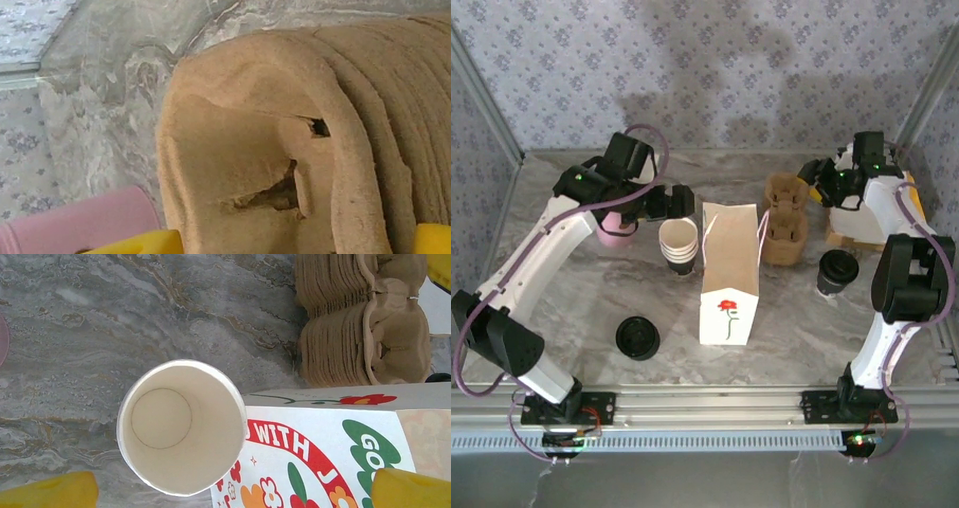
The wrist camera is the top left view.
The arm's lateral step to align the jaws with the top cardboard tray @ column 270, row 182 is 0.4 inches to the left.
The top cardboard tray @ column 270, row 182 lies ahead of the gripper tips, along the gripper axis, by 2.9 inches.
